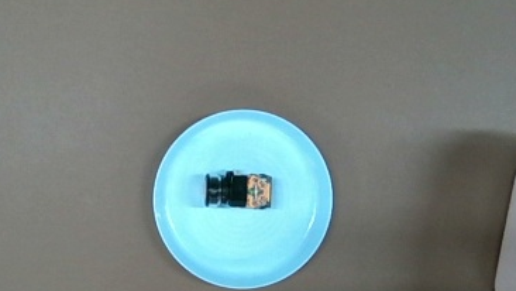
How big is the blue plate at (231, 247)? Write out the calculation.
Actual span: about 18.6 cm
Edge pixels: (243, 110), (243, 288)
Span in the image = 288 - 110 = 178 px
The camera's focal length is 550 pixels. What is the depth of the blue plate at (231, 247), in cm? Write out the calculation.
Depth = focal length * actual span / span in the image = 550 * 18.6 / 178 = 57.5 cm
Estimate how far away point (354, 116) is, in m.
0.58
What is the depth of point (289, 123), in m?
0.58
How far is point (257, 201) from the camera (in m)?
0.56
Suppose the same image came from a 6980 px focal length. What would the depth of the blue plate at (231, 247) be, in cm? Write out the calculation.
Depth = focal length * actual span / span in the image = 6980 * 18.6 / 178 = 729.4 cm
